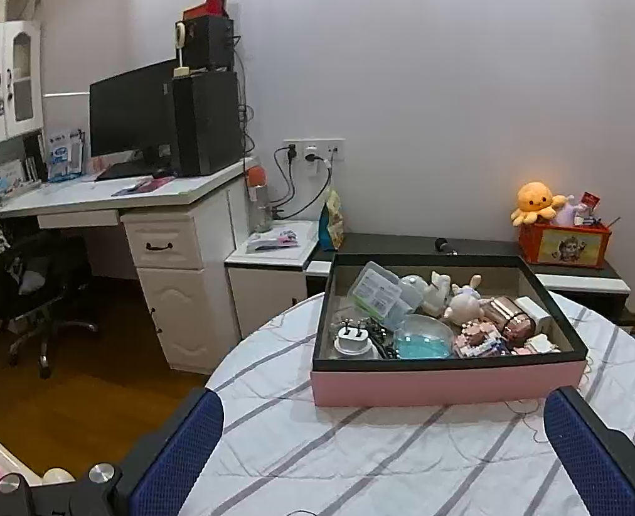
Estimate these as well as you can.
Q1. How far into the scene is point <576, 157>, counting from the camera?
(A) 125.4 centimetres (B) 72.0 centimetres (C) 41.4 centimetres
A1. A

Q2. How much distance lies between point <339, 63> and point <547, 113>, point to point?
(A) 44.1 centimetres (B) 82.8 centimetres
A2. B

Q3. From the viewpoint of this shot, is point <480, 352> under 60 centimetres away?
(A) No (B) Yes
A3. B

